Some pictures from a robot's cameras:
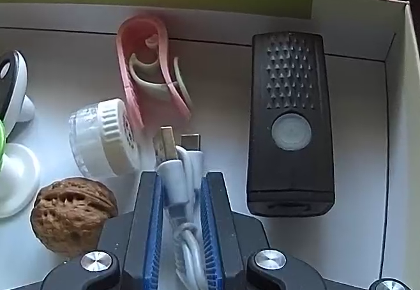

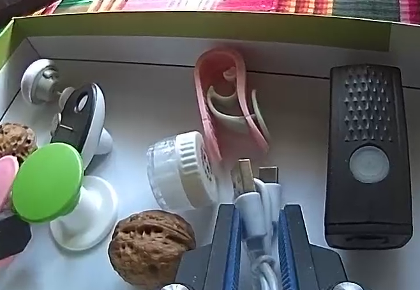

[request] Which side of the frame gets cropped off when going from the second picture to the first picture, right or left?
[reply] left
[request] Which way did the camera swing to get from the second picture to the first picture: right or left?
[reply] right
